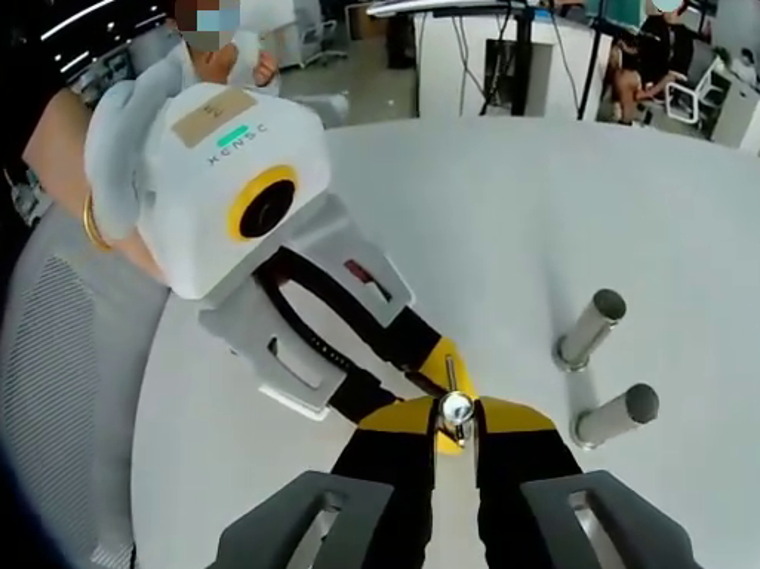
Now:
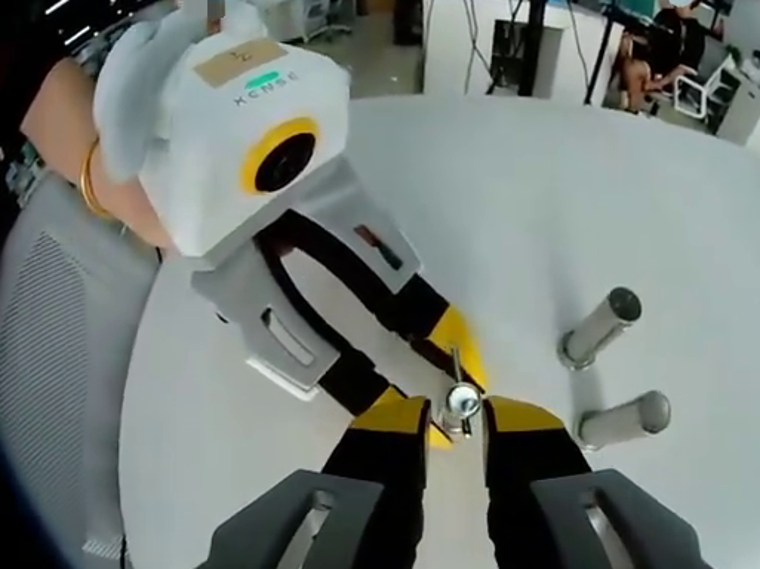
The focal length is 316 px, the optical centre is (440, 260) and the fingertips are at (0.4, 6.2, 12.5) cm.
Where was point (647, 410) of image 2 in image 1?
[635, 402]
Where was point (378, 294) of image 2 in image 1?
[370, 327]
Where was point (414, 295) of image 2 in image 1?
[404, 328]
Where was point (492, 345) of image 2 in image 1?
[488, 355]
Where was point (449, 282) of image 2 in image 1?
[445, 297]
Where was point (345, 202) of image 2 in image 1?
[334, 237]
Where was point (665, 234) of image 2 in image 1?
[656, 238]
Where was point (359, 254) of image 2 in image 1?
[349, 289]
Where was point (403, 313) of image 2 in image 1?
[396, 346]
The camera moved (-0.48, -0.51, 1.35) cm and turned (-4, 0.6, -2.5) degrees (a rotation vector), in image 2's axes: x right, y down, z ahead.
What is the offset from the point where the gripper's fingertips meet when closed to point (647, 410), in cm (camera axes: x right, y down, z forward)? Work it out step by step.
In image 1: (635, 402)
Lens distortion: too large to triangulate
Depth ≈ 9.9 cm
Right of the camera ≈ 8.6 cm
Down from the camera ≈ 6.2 cm
Offset = (right, down, depth) - fingertips = (8.6, 6.2, 9.9) - (0.4, 6.2, 12.5) = (8.2, 0.0, -2.6) cm
If I closed now, would that point be between the fingertips? no
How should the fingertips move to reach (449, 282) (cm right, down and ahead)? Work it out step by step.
In image 1: (445, 297)
Lens distortion: small
Corrected for the turn = (445, 297) rotated by (4, -0.6, 2.5) degrees = (441, 275)
Shift in x = 441 - 449 = -8 px, too small to triangulate
Depth ≈ 21.2 cm
Right of the camera = (x - centre x) × depth / focal length = (449 - 440) × 21.2 / 316 = 0.6 cm
Down from the camera = (y - centre y) × depth / focal length = (282 - 260) × 21.2 / 316 = 1.5 cm
Offset = (right, down, depth) - fingertips = (0.6, 1.5, 21.2) - (0.4, 6.2, 12.5) = (0.2, -4.7, 8.7) cm
If I closed now, would that point be between the fingertips? no
